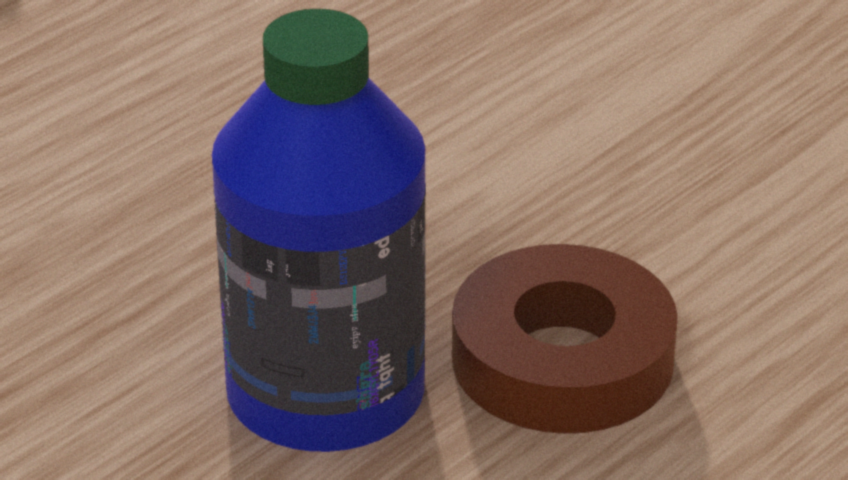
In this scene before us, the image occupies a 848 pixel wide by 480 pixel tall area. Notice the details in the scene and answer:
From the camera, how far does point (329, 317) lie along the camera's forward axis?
725mm

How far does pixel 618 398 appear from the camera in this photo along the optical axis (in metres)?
0.76

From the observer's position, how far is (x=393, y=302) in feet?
2.40

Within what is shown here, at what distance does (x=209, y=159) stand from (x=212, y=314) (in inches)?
3.39

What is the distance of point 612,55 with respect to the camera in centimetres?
93.0

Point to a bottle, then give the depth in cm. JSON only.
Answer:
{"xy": [321, 244], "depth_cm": 70.8}

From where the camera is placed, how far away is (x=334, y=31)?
2.311 ft

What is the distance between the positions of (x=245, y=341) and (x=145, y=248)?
0.11 m

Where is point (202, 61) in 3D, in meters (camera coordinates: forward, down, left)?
(0.926, -0.067, 0.083)

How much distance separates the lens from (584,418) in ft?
2.50

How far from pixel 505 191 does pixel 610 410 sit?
0.413ft

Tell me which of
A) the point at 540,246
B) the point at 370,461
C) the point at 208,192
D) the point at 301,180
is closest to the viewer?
the point at 301,180

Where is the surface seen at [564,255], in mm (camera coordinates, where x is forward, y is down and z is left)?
(804, 5, -45)

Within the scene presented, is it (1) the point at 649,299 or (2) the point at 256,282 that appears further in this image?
(1) the point at 649,299

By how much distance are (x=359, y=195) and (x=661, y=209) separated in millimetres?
181

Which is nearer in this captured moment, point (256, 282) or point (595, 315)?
point (256, 282)

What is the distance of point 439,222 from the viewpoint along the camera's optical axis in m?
0.85

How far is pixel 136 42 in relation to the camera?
0.94 meters
